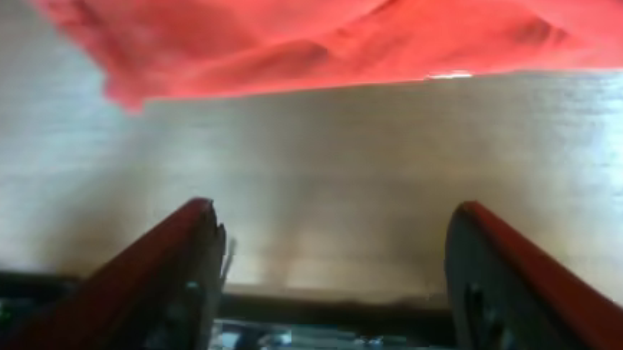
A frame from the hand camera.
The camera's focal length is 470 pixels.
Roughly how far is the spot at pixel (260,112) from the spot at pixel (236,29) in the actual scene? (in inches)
The distance is about 2.3in.
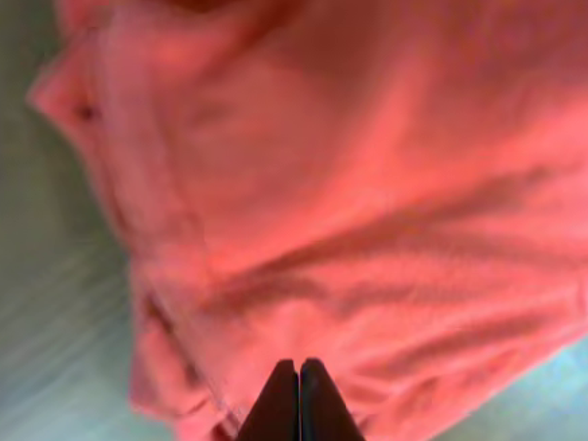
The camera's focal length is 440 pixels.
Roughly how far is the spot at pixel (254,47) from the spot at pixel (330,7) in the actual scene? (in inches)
The distance is about 1.4in.
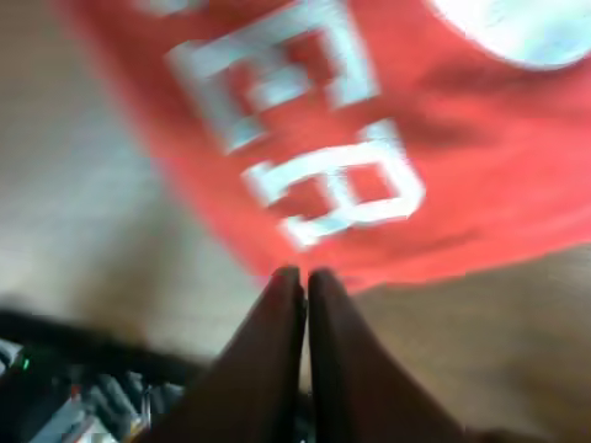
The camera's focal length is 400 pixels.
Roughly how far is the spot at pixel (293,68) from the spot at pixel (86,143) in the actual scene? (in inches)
The distance is about 5.4in.
